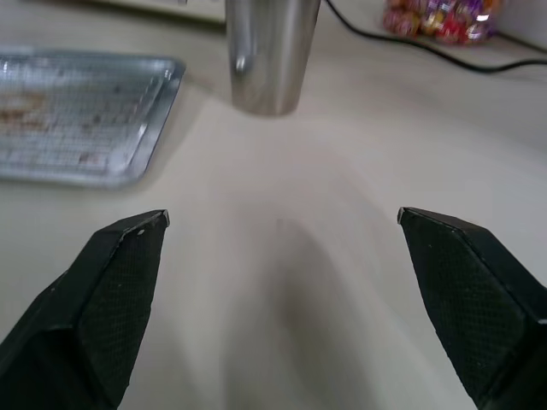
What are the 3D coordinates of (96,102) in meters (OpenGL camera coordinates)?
(-0.116, 0.068, -0.225)

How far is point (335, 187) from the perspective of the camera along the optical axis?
177mm

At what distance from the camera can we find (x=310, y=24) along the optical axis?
7.86 inches

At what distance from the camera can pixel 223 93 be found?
0.865 feet

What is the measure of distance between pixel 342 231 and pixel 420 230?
61mm

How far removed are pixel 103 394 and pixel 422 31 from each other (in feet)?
1.519

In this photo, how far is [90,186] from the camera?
16.9cm

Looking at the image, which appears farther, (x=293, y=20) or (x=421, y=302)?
(x=293, y=20)

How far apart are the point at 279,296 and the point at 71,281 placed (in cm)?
7.9

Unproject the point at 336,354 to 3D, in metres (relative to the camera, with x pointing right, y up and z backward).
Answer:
(0.022, -0.050, -0.110)

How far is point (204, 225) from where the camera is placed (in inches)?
6.02

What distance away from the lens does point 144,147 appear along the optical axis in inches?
7.52

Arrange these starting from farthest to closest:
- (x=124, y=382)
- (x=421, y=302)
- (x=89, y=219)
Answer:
(x=89, y=219), (x=421, y=302), (x=124, y=382)

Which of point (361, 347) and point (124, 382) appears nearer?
point (124, 382)

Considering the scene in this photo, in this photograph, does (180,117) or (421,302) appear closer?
(421,302)

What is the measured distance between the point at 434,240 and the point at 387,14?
41.9cm

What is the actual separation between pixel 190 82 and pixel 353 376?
0.247 m

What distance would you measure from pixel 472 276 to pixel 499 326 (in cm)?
1.1

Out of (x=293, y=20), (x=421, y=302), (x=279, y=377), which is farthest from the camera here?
(x=293, y=20)

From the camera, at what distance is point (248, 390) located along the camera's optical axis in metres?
0.101

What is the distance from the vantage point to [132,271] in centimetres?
7.5

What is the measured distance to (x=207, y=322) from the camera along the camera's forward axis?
0.117 metres

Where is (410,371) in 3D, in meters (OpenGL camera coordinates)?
(0.045, -0.053, -0.106)
